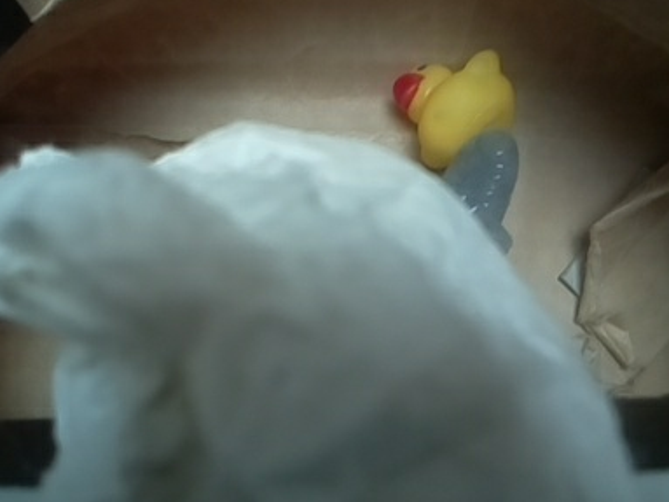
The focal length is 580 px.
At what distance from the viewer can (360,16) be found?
17.0cm

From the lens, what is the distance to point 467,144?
15.9 centimetres

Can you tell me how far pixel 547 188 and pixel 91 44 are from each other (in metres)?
0.146

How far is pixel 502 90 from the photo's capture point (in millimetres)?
161

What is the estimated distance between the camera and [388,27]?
0.560 feet

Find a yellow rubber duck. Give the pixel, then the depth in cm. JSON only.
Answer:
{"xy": [463, 107], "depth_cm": 15.8}

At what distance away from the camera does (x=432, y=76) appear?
163 millimetres

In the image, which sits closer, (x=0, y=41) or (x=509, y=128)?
(x=0, y=41)

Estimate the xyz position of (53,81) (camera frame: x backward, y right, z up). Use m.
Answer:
(-0.170, -0.087, 0.052)

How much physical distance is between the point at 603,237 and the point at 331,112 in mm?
91

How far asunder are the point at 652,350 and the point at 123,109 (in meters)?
0.177

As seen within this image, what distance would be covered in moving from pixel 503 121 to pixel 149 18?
107 mm

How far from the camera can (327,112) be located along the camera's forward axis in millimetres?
177

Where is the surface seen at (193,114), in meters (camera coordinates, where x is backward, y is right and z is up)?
(-0.174, -0.043, 0.042)

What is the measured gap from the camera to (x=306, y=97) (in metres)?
0.177

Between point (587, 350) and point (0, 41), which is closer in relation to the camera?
point (0, 41)

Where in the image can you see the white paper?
(322,434)

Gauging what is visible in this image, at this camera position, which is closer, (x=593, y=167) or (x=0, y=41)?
(x=0, y=41)

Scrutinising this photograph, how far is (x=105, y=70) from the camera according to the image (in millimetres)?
171
